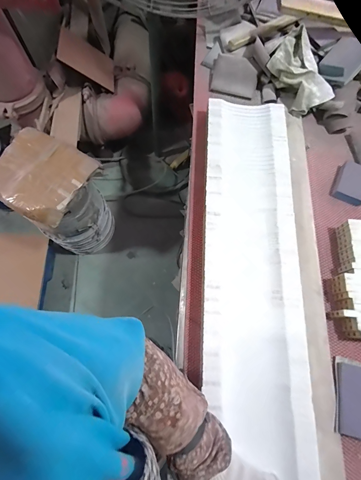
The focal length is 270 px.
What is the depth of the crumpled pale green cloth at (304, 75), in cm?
70.5
